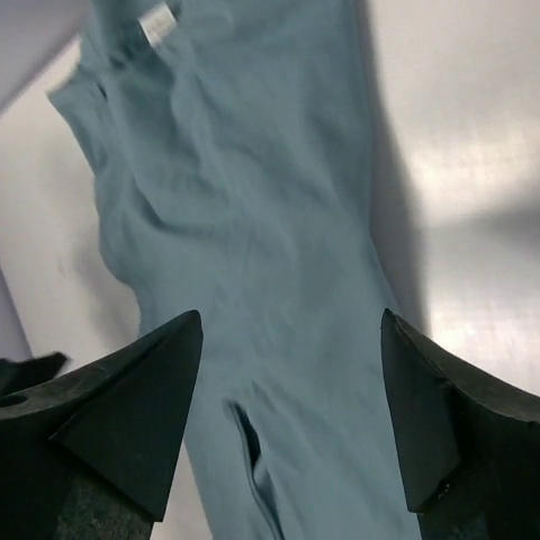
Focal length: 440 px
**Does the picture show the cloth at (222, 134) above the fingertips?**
Yes

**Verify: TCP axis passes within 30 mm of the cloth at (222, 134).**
No

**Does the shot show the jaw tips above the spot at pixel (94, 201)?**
No

